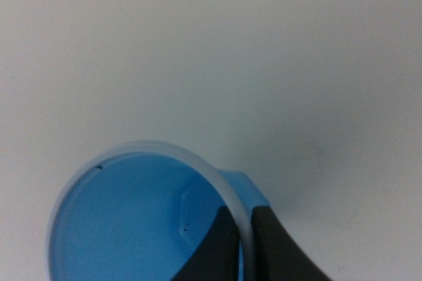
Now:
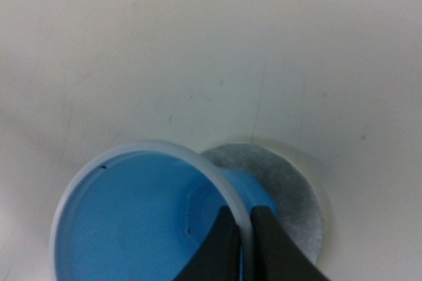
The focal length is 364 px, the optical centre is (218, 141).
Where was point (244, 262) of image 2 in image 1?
on the gripper
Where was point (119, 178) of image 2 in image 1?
moved
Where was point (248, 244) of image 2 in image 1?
on the gripper
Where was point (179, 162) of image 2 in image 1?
moved
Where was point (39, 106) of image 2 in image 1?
out of view
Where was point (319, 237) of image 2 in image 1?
out of view
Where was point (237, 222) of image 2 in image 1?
on the gripper
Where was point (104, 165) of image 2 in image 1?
moved
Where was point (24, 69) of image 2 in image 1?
out of view
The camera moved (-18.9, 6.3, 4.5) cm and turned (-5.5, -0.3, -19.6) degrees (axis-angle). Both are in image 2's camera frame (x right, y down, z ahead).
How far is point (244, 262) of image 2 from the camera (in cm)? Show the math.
Same point in image 1: it moves with the camera, so can't triangulate
Estimated depth ≈ 10.2 cm
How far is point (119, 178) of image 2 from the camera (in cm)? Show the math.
Same point in image 1: it moved, so can't triangulate
Estimated depth ≈ 16.8 cm
